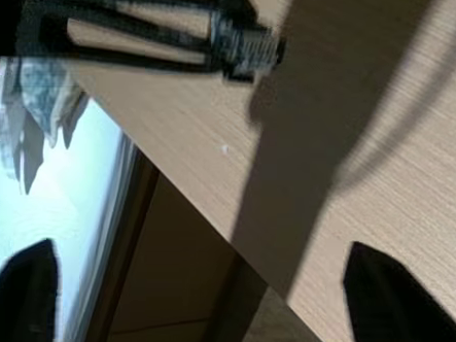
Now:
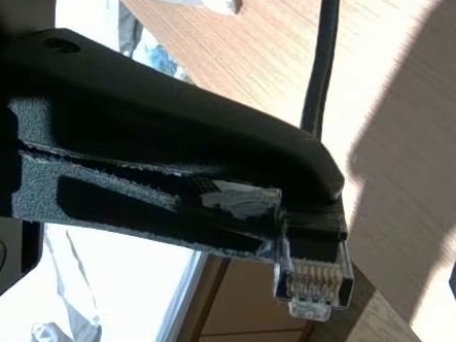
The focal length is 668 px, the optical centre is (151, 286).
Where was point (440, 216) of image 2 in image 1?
[296, 195]
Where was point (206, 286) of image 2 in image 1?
[111, 283]
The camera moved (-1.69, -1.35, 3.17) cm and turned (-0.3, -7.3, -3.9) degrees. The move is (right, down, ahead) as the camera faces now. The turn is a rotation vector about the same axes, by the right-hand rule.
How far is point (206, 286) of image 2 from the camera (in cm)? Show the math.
In image 1: (111, 283)
Lens distortion: small
Corrected for the turn = (111, 283) rotated by (0.3, 7.3, 3.9) degrees = (197, 280)
Parallax in x = 197 − 206 = -9 px, too small to triangulate
Depth ≈ 131.5 cm
